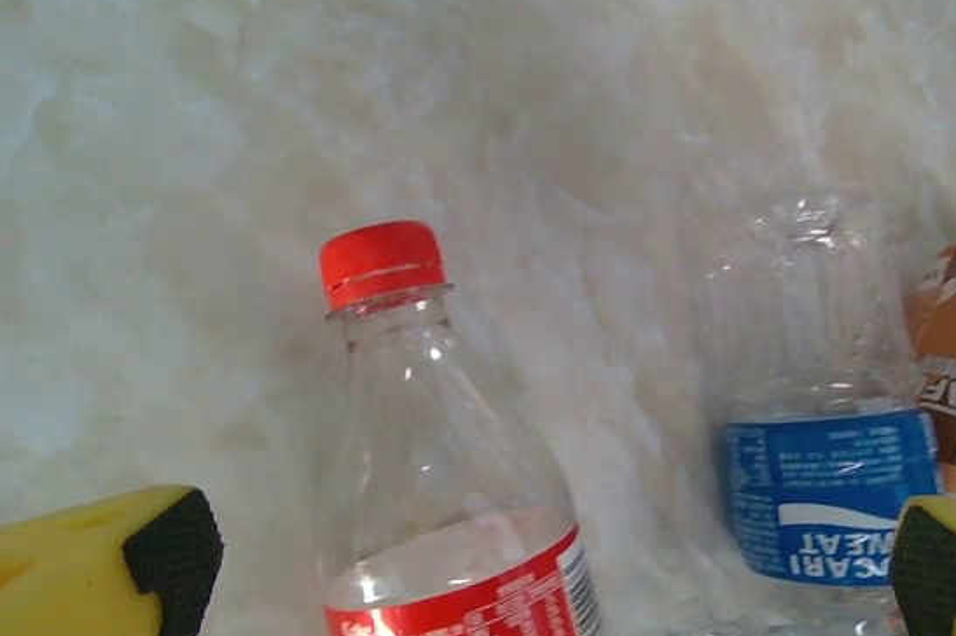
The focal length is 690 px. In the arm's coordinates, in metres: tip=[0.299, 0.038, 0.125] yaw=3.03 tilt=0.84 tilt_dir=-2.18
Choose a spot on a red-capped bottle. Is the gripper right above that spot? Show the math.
Red-capped bottle: at (437, 516)
Spot straight below the gripper: (400, 497)
Gap right in the picture ≈ 0.008 m
Gap up in the picture ≈ -0.004 m
Picture right, in the arm's axes = (cos(yaw), sin(yaw)) = (cos(3.03), sin(3.03)) = (-0.994, 0.111)
Picture up, in the arm's axes = (-sin(yaw), cos(yaw)) = (-0.111, -0.994)
Move = gap right * picture right + gap up * picture up = 0.008 * (-0.994, 0.111) + (-0.004) * (-0.111, -0.994) = (-0.008, 0.005) m
Target = tip + move = (0.299, 0.038) + (-0.008, 0.005) = (0.291, 0.043) m
Length of the move = sqrt((-0.008)^2 + 0.005^2) = 0.009 m
Lined up (within 0.02 m)? 0.009 < 0.02, so yes
